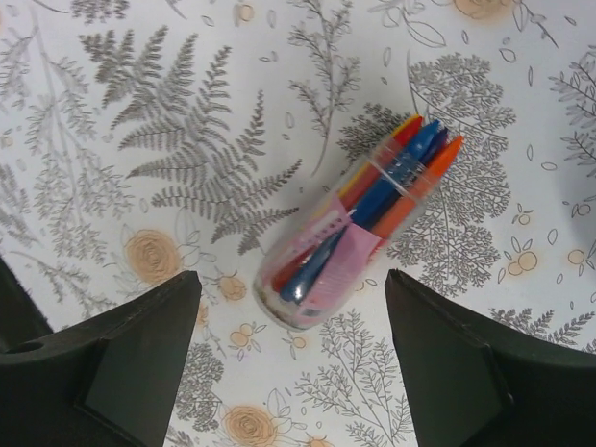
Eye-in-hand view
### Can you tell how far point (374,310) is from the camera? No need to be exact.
Roughly 234 mm from the viewpoint.

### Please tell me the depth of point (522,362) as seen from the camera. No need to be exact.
I'd say 61 mm.

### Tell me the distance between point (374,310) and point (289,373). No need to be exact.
The distance is about 77 mm.

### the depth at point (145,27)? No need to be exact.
Approximately 208 mm.

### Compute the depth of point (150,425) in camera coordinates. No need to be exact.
Roughly 100 mm.

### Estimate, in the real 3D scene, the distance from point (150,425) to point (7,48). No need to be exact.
About 244 mm apart.

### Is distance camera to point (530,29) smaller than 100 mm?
Nope.

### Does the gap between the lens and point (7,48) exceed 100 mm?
Yep.

